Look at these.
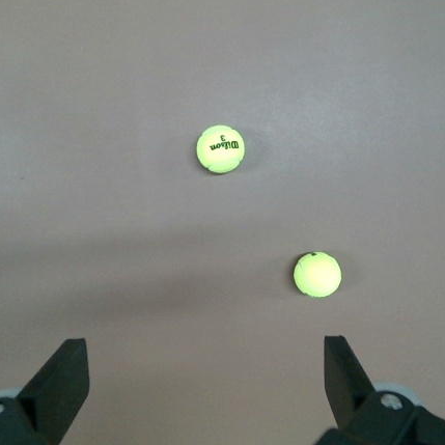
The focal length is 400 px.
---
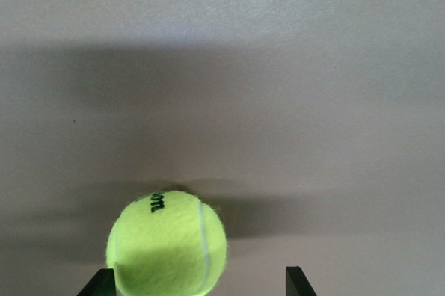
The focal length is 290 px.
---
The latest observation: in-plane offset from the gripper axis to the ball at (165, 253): Left by 1.6 cm, then up by 1.9 cm.
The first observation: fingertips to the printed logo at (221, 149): 40.9 cm.
